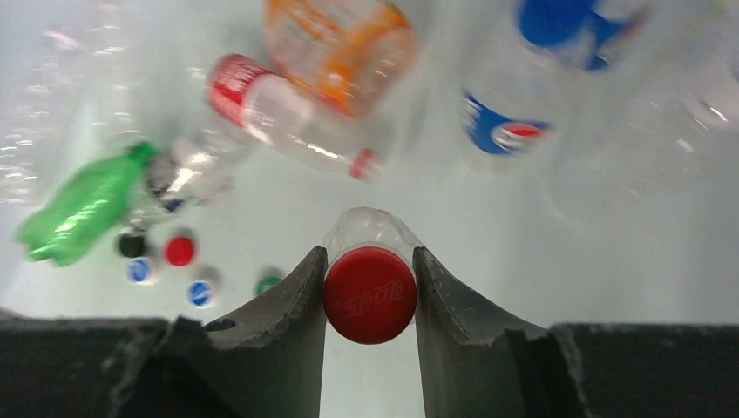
Does the spot at pixel (x=126, y=307) or the spot at pixel (x=356, y=313) sit farther from the camera? the spot at pixel (x=126, y=307)
If I'm looking through this camera, how far away is the spot at pixel (x=506, y=246) in millimeters? 358 mm
Tell me: the spot at pixel (x=546, y=47) or the spot at pixel (x=233, y=150), which is nearer the camera? the spot at pixel (x=546, y=47)
How far apart are the spot at pixel (x=126, y=307) and the spot at pixel (x=546, y=47) in real space, point to point in millimeters? 462 mm
Based on this photo, what's the distance between the spot at pixel (x=506, y=246) and the spot at pixel (x=63, y=212) in millimeters? 446 mm
Depth of the spot at pixel (x=63, y=212) from the viewer in millimeters? 379 mm
In this picture, how far from the camera is the spot at pixel (x=667, y=158) in millimeters? 343 mm
